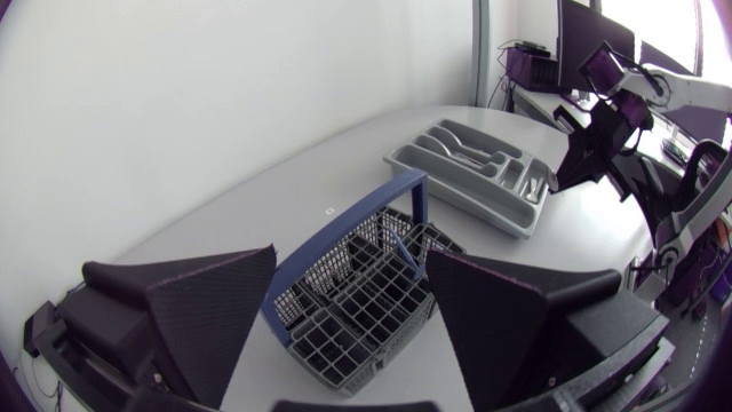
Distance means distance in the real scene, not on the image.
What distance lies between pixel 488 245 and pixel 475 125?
51.4 cm

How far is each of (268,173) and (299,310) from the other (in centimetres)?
49.5

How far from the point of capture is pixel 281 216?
54.4cm

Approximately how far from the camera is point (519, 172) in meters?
0.540

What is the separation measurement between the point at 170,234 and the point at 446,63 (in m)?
1.261

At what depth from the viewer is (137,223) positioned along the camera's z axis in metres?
0.492

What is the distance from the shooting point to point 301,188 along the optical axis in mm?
618

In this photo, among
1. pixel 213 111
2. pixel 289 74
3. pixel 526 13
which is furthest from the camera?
pixel 526 13

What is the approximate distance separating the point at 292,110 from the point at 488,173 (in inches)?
21.20

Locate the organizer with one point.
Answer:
(475, 172)

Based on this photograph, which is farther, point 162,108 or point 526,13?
point 526,13

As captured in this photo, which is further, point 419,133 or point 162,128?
point 419,133

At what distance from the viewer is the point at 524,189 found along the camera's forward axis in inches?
20.30

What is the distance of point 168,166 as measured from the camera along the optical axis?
0.512 m

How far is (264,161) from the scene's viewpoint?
70.3 centimetres

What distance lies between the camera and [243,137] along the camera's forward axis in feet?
2.056

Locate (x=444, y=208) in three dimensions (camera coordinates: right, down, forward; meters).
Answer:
(0.183, 0.046, 0.510)

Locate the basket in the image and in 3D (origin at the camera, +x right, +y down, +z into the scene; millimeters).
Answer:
(355, 303), at (0, 121, 250)

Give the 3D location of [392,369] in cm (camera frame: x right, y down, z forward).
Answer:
(5.0, 24.5, 28.4)
